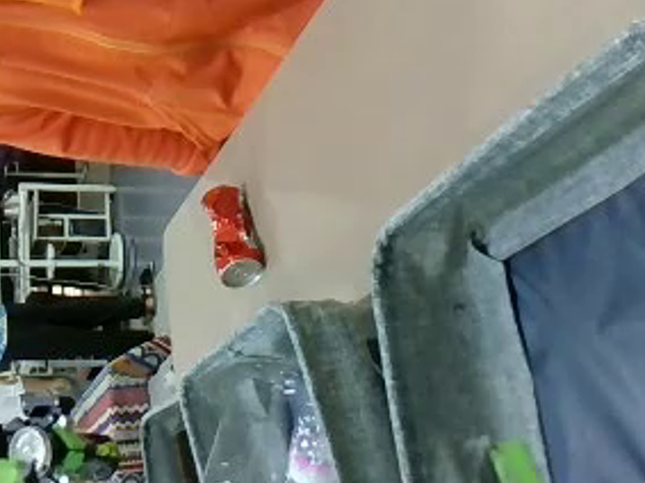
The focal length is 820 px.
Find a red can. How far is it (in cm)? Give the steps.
Pixel: (235, 240)
Opposite edges: (225, 185), (244, 285)
Size in pixels = √((244 − 225)² + (285 − 185)²) = 102 px
Physical size ≈ 12.6 cm
Distance from the camera = focal length × physical size / size in pixels = 820 × 12.6 / 102 = 101.3 cm
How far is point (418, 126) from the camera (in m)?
0.638
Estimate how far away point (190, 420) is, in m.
0.826
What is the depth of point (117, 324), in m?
4.443
